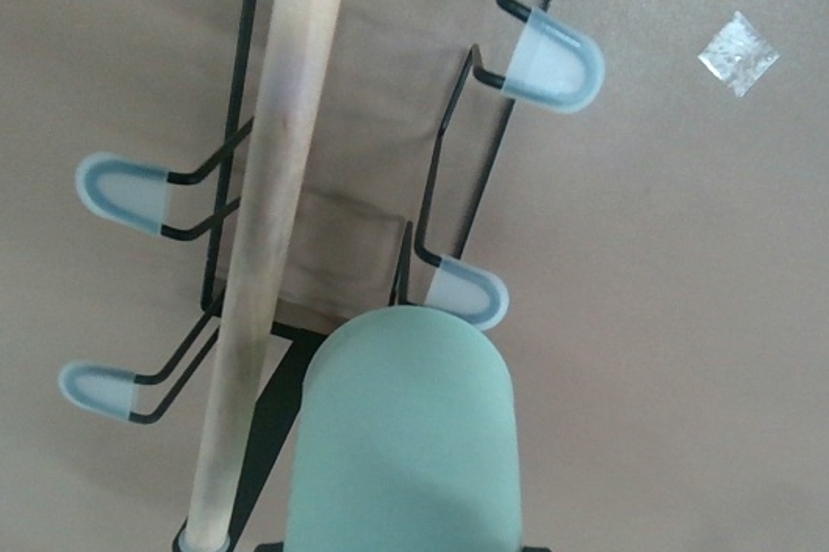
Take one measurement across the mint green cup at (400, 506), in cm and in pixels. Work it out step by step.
Real size ≈ 5.6 cm
Edges: (288, 506), (520, 506)
Apparent size = 520 - 288 = 232 px
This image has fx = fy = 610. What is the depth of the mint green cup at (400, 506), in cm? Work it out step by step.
Distance from the camera = focal length · real size / apparent size = 610 · 5.6 / 232 = 14.7 cm
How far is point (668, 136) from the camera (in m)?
0.297
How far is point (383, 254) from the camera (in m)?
0.333
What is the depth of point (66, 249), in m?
0.338
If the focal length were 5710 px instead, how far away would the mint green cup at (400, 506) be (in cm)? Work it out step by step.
Distance from the camera = focal length · real size / apparent size = 5710 · 5.6 / 232 = 137.8 cm
